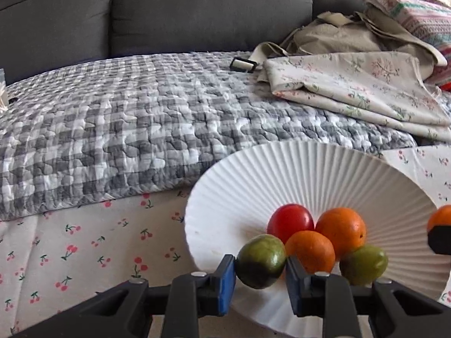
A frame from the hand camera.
The estimated distance from the checked blanket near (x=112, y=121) to the red fruit near (x=289, y=217) is 0.222 m.
Going straight from the white ribbed bowl near (x=341, y=175) to the grey sofa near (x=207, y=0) covers 0.622 m.
Between the dark green fruit near (x=261, y=266) and the striped pillow near (x=447, y=38), the distance is 0.660 m.
Side to side, the width of the dark green fruit near (x=261, y=266) is about 0.025 m.
